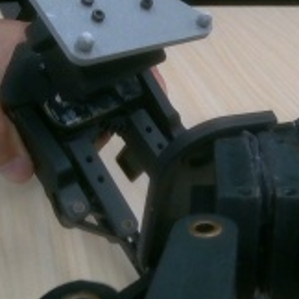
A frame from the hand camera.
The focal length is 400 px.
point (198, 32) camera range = 17 cm
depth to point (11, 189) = 28 cm
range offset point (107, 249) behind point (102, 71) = 7 cm
